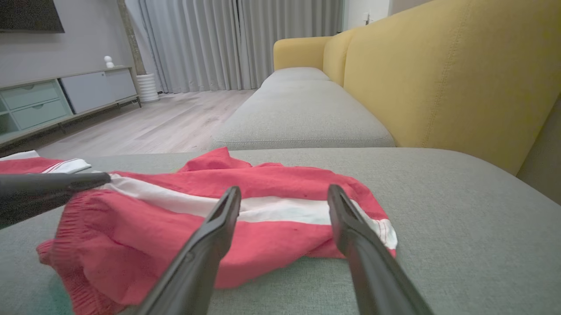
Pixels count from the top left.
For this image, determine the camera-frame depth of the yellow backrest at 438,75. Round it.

48 centimetres.

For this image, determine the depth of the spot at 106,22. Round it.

261 centimetres.

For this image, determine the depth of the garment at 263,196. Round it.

23 centimetres.

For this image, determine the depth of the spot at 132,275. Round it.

16 centimetres.

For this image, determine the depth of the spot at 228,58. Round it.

345 centimetres.

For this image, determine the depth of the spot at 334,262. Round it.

20 centimetres.

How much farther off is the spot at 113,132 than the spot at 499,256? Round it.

172 centimetres.

